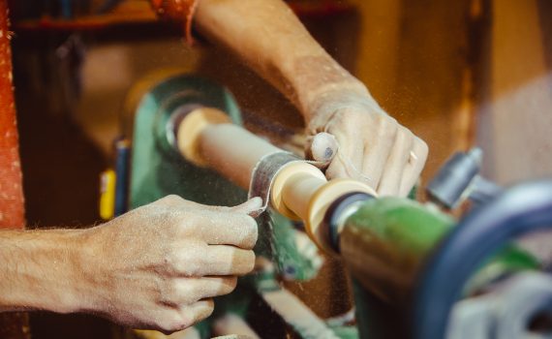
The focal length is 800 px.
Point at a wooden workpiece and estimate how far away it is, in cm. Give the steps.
Position in the image: (243, 160)
Endpoints: (181, 123), (375, 195)
Size in pixels = √((375 − 181)² + (195 − 123)²) = 207 px
Physical size ≈ 22.0 cm
Depth = focal length × physical size ÷ size in pixels = 800 × 22.0 ÷ 207 = 85.0 cm
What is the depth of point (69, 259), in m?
0.748
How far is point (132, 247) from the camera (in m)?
0.727
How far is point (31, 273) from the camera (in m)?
0.766
